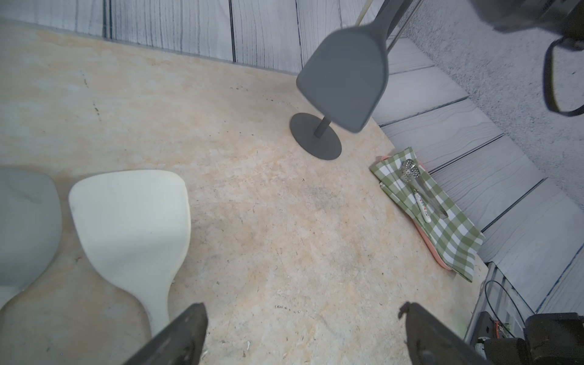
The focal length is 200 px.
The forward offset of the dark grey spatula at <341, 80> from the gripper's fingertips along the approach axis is 0.230 m.
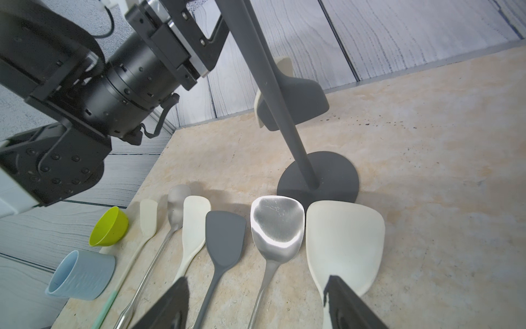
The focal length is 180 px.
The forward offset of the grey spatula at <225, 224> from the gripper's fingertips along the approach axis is 0.190 m.
